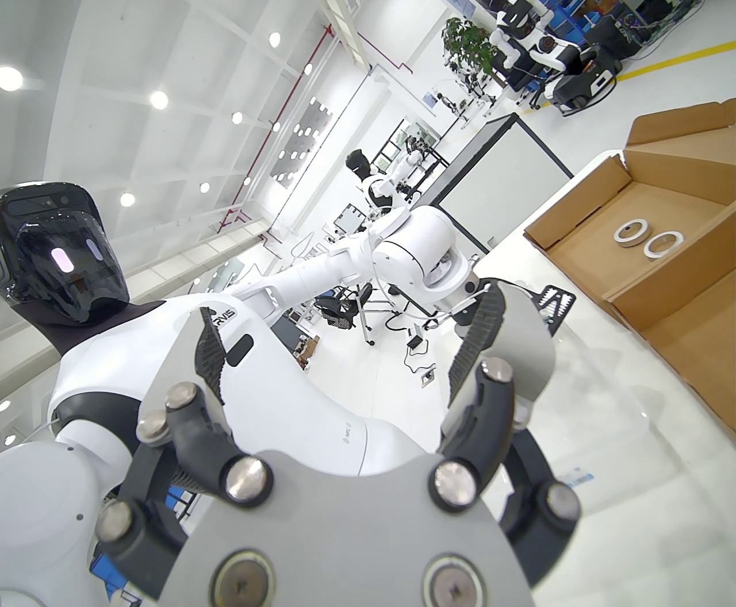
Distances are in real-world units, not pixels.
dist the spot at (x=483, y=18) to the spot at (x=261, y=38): 10.0ft
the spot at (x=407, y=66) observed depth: 15.4ft
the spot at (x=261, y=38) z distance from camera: 12.6ft
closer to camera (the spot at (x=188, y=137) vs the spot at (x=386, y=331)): The spot at (x=386, y=331)
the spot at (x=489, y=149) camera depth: 3.0ft
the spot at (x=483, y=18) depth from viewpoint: 9.8ft
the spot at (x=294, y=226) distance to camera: 19.6ft
